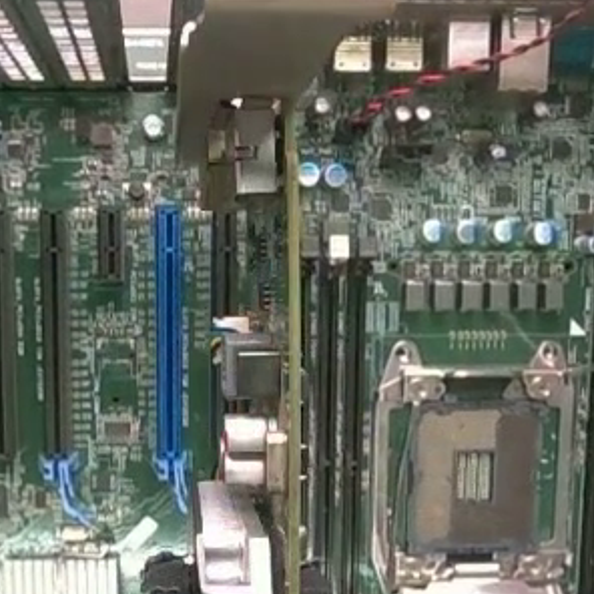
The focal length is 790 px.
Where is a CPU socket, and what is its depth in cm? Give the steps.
Location: (480, 480)
Edges: (372, 472), (570, 472)
Size in pixels = 570 - 372 = 198 px
Physical size ≈ 7.7 cm
Distance = focal length * physical size / size in pixels = 790 * 7.7 / 198 = 30.7 cm
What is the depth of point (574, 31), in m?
0.270
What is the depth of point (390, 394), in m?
0.294
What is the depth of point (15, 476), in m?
0.293
